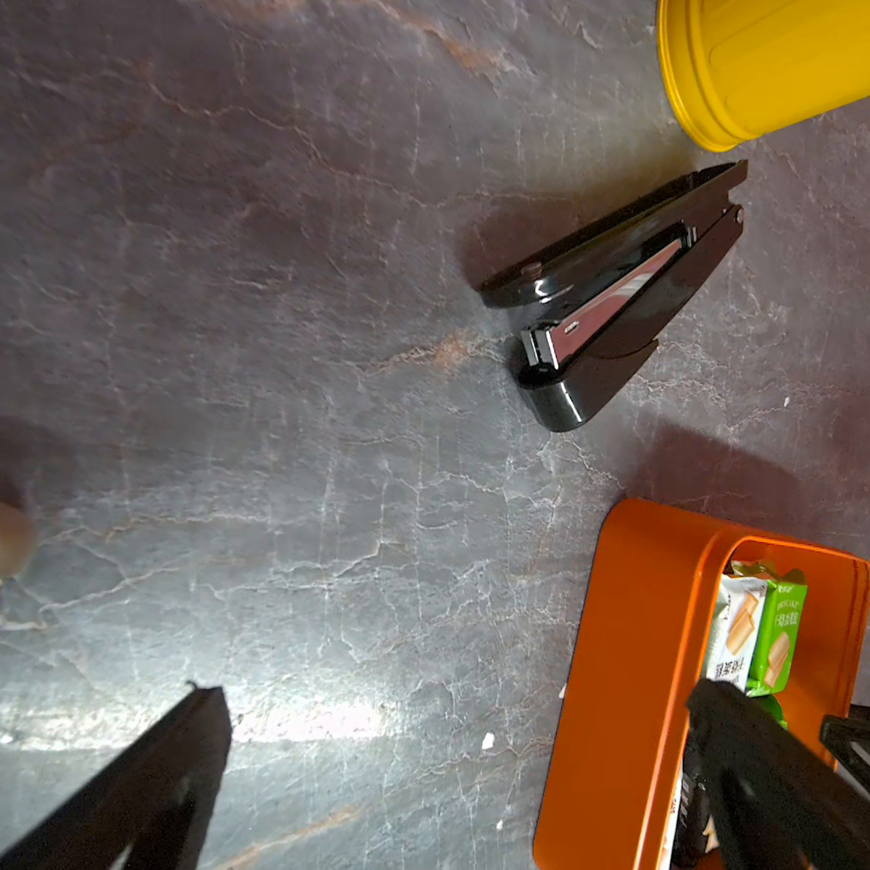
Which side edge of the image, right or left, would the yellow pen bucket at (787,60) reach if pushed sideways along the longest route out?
Left.
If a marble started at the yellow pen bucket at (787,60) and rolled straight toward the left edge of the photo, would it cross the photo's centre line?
Yes.
